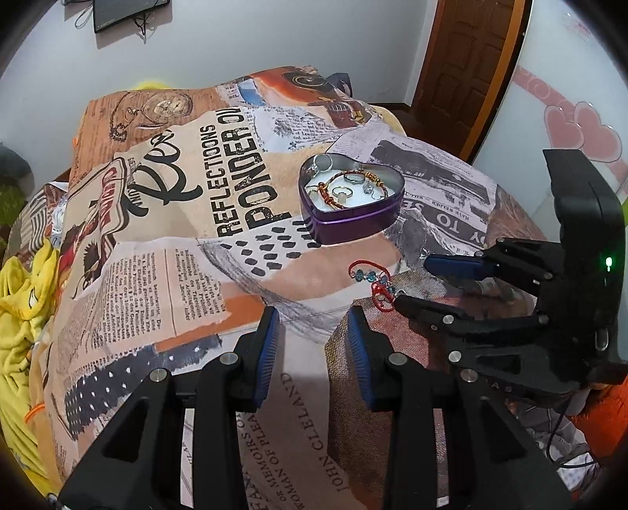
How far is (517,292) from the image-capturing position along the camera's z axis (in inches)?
6.50

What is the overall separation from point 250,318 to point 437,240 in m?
0.176

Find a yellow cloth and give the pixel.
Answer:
[20, 298]

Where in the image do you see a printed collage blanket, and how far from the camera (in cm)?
(165, 243), 16.9 cm

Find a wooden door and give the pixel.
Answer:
(467,67)

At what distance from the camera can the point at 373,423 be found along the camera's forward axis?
0.106 metres

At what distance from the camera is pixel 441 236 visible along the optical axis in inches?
8.24

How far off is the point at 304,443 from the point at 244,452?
0.033 m

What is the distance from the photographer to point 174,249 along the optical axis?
0.552 feet

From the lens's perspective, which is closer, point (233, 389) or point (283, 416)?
point (233, 389)

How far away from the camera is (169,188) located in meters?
0.231

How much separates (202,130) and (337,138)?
0.648ft

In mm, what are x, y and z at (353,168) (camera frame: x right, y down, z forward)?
(40, -88, 238)

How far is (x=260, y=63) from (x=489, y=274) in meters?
1.523

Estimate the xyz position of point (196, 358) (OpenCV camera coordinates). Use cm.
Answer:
(-6.5, 5.8, 11.3)

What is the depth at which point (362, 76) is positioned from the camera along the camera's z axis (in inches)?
57.40

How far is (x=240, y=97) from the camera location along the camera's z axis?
56.2 centimetres

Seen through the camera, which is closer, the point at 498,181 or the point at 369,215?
the point at 369,215

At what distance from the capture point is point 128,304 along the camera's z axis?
124 mm

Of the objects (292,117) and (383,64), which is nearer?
(292,117)
